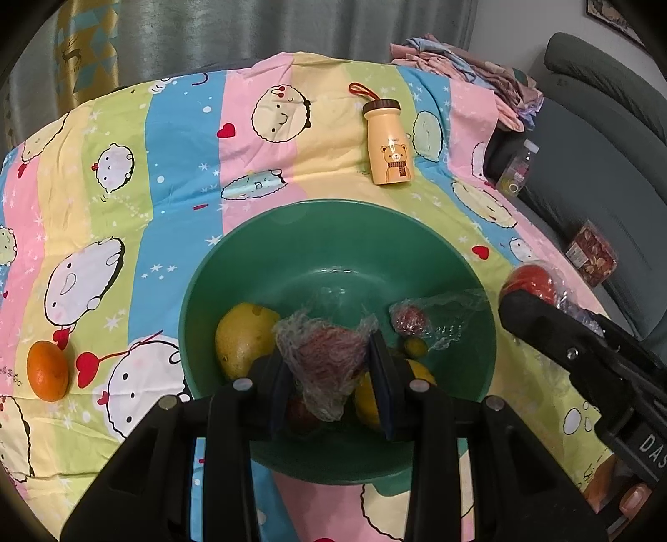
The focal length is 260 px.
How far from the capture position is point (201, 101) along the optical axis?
0.928 feet

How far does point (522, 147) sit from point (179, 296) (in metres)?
0.738

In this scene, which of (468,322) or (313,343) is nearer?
(313,343)

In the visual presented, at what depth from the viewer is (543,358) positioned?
8.31 inches

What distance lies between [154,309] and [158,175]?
0.224m

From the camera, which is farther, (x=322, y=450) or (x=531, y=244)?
(x=531, y=244)

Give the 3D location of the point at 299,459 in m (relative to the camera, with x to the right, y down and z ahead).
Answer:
(-0.019, 0.098, 0.107)

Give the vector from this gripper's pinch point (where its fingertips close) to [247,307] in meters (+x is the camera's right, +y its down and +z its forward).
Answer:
(-0.061, -0.010, 0.040)

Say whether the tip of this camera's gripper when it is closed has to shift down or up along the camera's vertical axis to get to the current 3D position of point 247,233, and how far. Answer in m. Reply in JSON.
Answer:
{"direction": "up", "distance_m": 0.065}

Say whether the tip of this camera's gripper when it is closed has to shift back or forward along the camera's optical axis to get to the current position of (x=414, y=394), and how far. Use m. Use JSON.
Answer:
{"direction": "back", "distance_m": 0.057}

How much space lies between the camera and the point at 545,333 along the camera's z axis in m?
0.070

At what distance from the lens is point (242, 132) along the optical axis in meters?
0.314

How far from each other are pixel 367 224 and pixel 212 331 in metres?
0.155

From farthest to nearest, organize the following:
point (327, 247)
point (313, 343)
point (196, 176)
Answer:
point (196, 176) → point (327, 247) → point (313, 343)

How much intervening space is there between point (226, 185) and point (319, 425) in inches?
14.00

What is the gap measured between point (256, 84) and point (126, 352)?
0.390 metres

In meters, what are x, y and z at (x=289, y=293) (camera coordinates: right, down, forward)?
(-0.041, 0.019, 0.233)

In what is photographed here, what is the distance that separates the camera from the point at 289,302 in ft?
0.752

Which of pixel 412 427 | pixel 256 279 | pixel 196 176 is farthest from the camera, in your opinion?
pixel 196 176

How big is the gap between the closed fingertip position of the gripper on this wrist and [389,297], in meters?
0.123

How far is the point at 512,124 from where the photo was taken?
0.399 meters

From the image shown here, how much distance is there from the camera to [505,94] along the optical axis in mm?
388

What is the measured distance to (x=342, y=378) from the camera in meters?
0.104

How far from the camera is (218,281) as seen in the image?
0.173 m

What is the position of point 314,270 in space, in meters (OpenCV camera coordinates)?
(-0.019, -0.002, 0.246)

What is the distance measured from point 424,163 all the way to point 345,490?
0.534m

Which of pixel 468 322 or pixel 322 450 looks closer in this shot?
pixel 322 450
